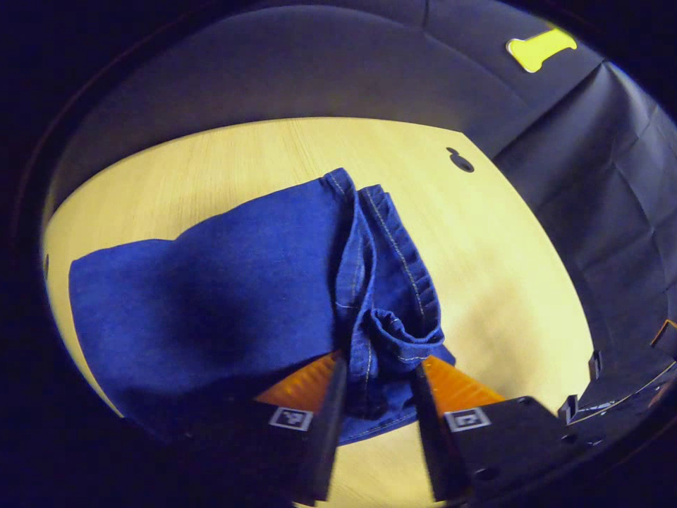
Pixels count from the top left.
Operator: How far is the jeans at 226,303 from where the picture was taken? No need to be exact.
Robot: About 14 cm
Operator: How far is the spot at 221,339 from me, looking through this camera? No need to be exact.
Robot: About 13 cm
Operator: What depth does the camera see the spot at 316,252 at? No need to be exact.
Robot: About 17 cm
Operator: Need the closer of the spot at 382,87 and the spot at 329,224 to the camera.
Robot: The spot at 329,224
